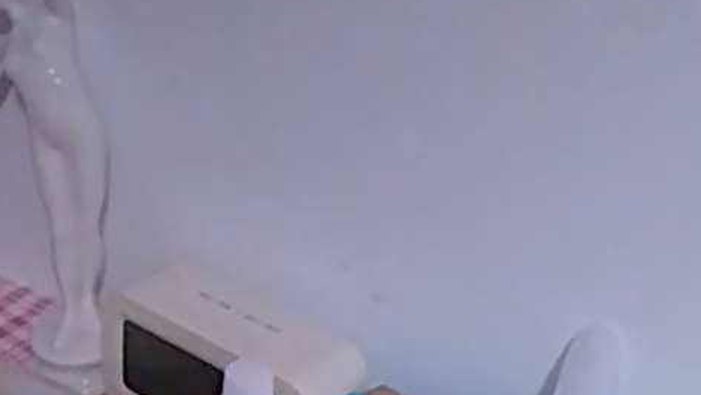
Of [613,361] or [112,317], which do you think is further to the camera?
[112,317]

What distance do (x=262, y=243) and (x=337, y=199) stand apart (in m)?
0.059

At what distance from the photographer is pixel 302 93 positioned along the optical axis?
524mm

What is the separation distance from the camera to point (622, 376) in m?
0.432

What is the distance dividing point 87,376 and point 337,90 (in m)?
0.201

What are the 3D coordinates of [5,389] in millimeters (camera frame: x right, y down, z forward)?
(-176, 98, 506)

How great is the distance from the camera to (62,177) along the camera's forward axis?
0.508m

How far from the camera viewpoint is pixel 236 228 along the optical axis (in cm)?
54.5

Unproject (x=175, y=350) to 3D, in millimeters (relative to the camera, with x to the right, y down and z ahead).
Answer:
(-87, 76, 492)

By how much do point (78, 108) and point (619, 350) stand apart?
28.0cm

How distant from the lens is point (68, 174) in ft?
1.666

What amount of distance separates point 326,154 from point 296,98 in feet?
0.110

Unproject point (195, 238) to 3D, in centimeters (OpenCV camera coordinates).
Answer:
(-8.7, 2.3, 56.0)

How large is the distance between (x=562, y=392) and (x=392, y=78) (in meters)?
0.179

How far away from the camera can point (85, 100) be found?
1.619 ft

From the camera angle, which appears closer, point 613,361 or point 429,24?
point 613,361

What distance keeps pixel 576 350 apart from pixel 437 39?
0.556 ft

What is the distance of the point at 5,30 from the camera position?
0.541 meters

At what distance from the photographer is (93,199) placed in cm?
51.4

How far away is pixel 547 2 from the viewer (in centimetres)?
52.3
